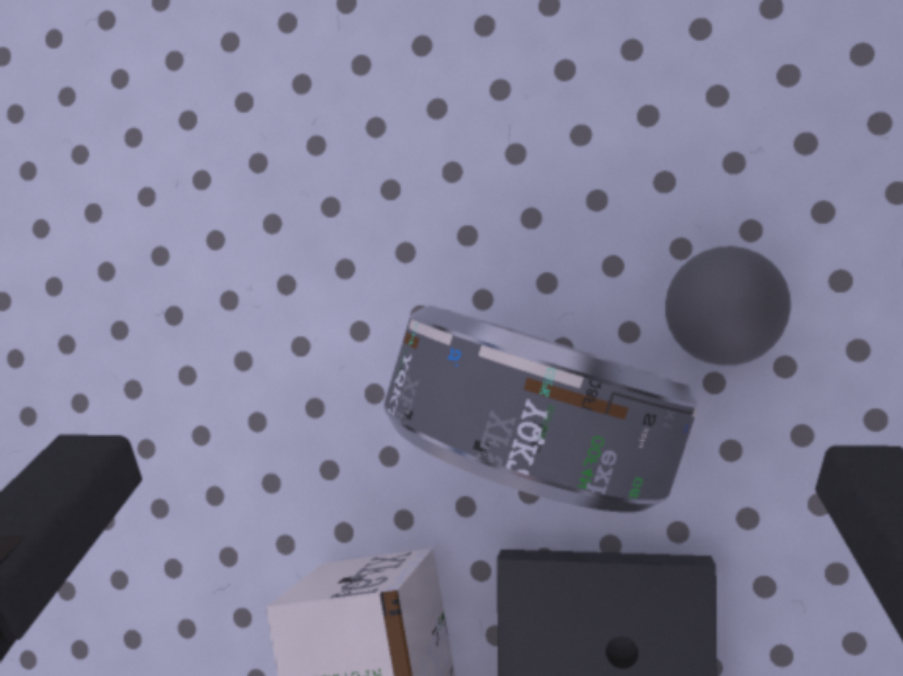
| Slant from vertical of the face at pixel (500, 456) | 85° |
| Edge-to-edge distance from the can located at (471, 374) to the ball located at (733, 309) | 1 cm |
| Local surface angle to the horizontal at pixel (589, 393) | 16° |
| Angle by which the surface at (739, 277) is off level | 23° |
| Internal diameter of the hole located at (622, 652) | 1 cm |
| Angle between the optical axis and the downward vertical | 13° |
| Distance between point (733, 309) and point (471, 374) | 8 cm |
